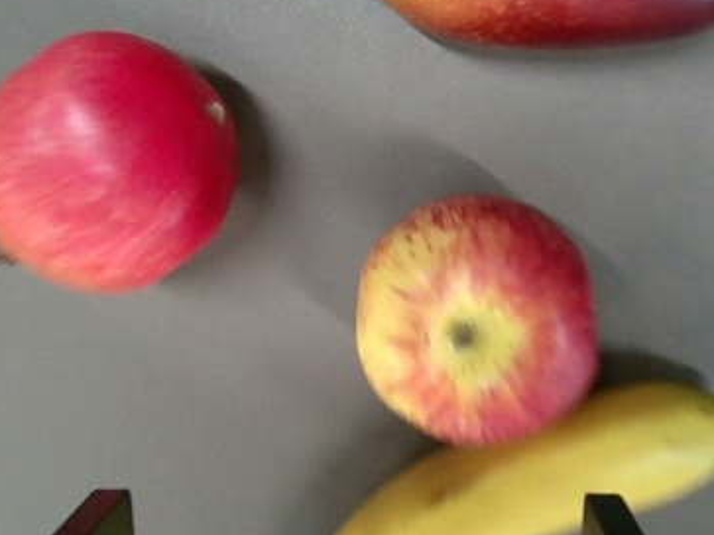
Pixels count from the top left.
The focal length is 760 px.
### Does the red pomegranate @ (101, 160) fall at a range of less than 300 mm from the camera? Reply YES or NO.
YES

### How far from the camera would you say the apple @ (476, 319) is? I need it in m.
roughly 0.210 m

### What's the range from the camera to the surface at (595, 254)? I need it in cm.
roughly 26.2 cm

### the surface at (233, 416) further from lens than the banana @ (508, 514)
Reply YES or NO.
YES

